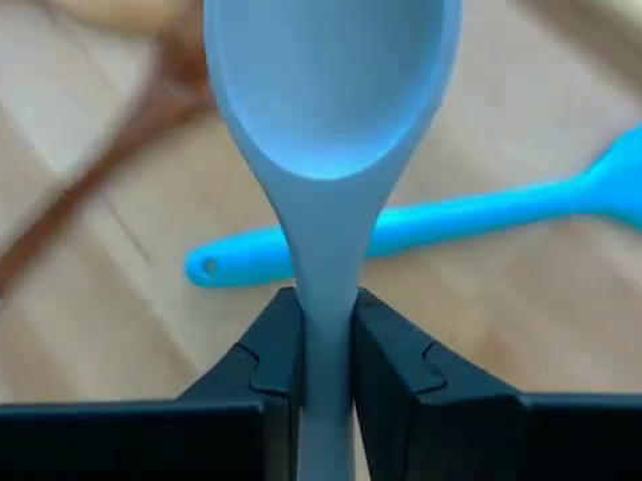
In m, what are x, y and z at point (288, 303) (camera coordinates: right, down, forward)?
(-0.007, 0.014, 0.094)

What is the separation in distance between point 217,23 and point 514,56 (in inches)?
4.43

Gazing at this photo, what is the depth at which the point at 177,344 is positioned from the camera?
16.1cm

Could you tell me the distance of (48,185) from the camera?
0.176 m

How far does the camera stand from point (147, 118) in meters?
0.169

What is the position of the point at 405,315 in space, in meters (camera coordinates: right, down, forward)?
(0.029, 0.026, 0.151)

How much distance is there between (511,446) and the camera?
0.143 ft

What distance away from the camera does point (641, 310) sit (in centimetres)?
14.2

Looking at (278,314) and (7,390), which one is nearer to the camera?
(278,314)

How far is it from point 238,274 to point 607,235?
0.122 meters

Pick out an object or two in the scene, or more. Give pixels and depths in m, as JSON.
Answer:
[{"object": "grey spoon", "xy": [325, 94], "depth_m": 0.093}]

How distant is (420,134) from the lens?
0.301ft

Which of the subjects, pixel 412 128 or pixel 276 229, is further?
pixel 276 229

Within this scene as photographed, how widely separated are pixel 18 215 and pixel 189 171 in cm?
8.0

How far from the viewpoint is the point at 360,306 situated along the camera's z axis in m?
0.094

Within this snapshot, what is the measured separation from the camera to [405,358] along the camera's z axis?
0.234 feet

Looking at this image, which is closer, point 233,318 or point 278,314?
point 278,314

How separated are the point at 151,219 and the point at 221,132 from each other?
0.144ft
